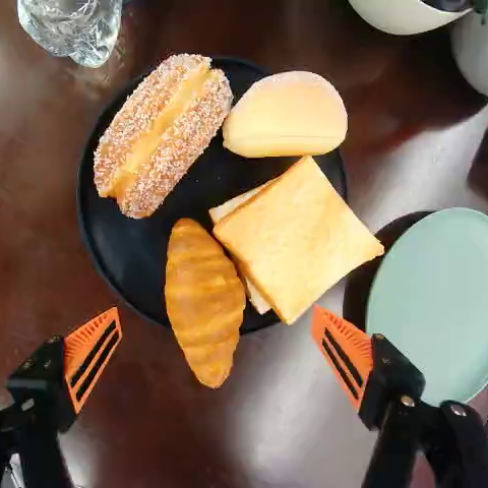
- How far should the jaws open to grab the croissant @ (204, 292)? Answer in millimeters.
- 64 millimeters
- who is bigger, the croissant @ (204, 292) or the pale bun @ (291, 114)?
- the croissant
- the depth at the black plate @ (126, 246)? Answer in millimeters.
- 215 millimeters
- Of the croissant @ (204, 292) and the green plate @ (444, 295), which is a longer way from the camera?
- the green plate
